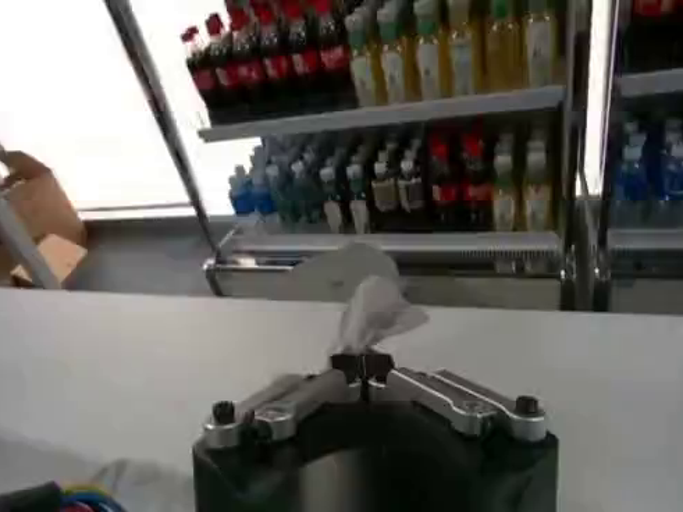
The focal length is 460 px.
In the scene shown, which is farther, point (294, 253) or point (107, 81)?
point (107, 81)

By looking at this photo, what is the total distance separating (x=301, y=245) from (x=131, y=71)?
4.347 feet

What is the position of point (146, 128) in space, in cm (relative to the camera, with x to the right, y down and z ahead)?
(-90.5, -58.9, 215.7)

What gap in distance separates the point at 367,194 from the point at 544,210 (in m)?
0.424

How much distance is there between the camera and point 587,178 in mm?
961

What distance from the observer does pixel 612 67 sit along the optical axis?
2.502 feet

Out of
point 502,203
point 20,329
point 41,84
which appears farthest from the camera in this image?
point 41,84

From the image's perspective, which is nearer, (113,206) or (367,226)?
(367,226)

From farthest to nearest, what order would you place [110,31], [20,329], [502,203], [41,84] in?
[41,84] → [110,31] → [502,203] → [20,329]

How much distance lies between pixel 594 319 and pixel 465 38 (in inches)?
30.31

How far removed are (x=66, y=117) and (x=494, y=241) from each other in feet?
7.209

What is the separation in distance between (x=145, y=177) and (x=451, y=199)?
1.786m

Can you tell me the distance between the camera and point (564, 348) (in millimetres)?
294

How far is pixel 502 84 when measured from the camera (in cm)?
94.3

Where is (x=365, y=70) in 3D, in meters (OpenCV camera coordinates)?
(0.052, -0.407, 1.017)

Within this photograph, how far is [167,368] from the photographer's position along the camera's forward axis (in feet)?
1.217

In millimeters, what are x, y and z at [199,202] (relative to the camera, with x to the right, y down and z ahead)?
(-392, -147, 1283)

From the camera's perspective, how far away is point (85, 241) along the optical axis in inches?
100.30

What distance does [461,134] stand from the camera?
1.102 m

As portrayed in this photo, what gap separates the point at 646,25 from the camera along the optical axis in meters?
0.813

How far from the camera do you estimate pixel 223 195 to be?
2.220 meters

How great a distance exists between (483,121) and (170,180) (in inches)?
65.33

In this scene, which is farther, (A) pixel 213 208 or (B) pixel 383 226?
(A) pixel 213 208
